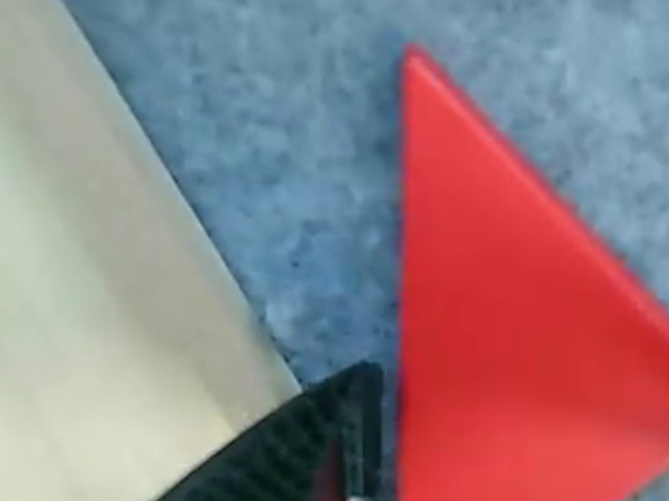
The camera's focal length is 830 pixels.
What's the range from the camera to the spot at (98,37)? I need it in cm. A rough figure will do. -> 12cm.
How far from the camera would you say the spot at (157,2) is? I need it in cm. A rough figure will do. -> 12cm.
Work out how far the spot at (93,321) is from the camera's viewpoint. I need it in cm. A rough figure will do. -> 13cm.
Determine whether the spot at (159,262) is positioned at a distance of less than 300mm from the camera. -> Yes.
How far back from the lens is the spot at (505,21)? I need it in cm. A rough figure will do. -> 11cm.
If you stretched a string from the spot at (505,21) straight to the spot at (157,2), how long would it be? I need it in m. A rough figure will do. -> 0.05m.
